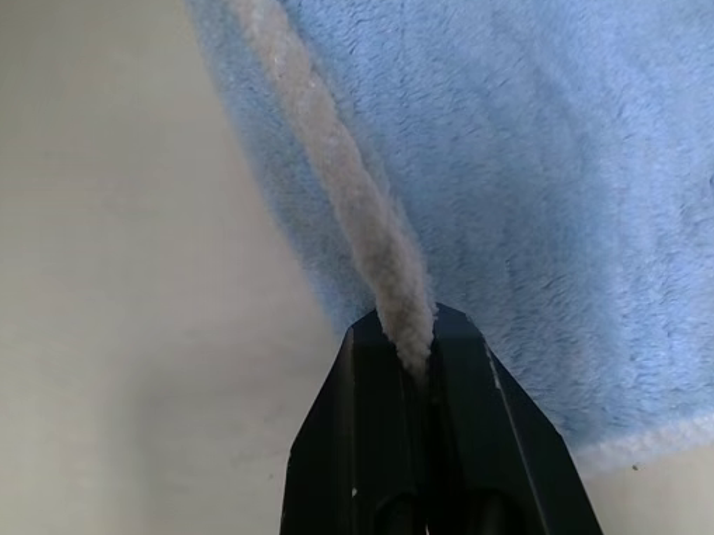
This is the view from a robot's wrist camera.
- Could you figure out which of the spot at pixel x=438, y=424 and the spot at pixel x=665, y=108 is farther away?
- The spot at pixel x=665, y=108.
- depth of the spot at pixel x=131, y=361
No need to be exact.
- 10 centimeters.
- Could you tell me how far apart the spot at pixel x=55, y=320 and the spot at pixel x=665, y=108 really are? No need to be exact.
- 12 centimeters.
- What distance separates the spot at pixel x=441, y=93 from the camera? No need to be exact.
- 10 centimeters.
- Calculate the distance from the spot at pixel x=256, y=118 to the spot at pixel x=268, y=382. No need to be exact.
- 5 centimeters.
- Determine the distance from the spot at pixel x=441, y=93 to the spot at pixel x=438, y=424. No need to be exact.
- 6 centimeters.
